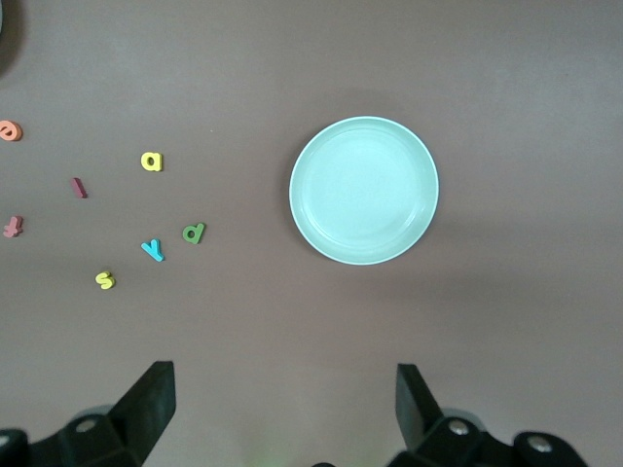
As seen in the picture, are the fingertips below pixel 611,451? No.
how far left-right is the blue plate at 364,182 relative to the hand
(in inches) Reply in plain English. To be in line with the blue plate at 364,182, the fingertips should slide 3.3 in right.
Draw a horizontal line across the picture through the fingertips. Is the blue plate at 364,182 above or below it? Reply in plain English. In the picture, the blue plate at 364,182 is above the fingertips.
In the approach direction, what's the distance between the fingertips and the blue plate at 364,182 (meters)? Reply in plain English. Looking down the gripper's axis, the fingertips are behind the blue plate at 364,182 by 0.366 m.
